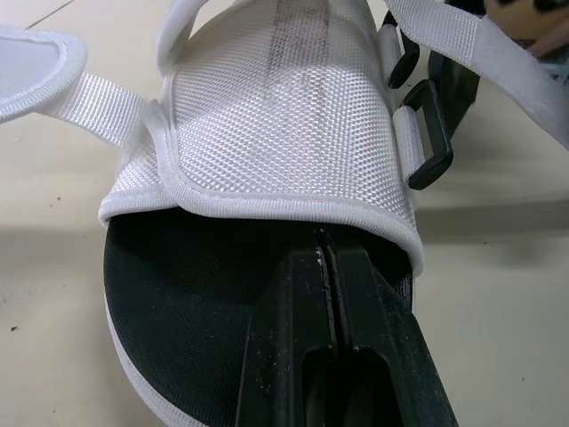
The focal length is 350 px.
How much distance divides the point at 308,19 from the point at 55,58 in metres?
0.08

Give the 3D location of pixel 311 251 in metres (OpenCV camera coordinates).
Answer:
(0.006, 0.008, 0.076)

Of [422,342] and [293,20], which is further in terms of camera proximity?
[293,20]

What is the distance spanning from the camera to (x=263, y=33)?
0.375 feet

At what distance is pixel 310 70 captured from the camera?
0.342 feet

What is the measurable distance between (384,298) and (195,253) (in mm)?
64

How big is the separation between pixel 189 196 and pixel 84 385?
71 millimetres

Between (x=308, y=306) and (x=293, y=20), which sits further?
(x=293, y=20)

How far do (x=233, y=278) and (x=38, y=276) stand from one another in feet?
0.28

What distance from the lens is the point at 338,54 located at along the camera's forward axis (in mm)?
109

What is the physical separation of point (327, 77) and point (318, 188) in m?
0.04

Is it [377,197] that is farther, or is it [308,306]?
[377,197]

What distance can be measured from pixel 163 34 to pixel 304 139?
0.224ft

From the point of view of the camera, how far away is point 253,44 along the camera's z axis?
11.3cm

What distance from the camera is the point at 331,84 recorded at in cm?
10.2

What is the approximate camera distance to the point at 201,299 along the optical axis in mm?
98

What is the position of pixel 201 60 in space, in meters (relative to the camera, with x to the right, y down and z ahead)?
(-0.029, -0.052, 0.119)

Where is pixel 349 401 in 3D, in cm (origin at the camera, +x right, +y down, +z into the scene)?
(1.1, 3.3, 6.1)

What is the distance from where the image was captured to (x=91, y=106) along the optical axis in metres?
0.12

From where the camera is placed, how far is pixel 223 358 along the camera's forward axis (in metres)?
0.09

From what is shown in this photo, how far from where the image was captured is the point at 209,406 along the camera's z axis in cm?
7.7
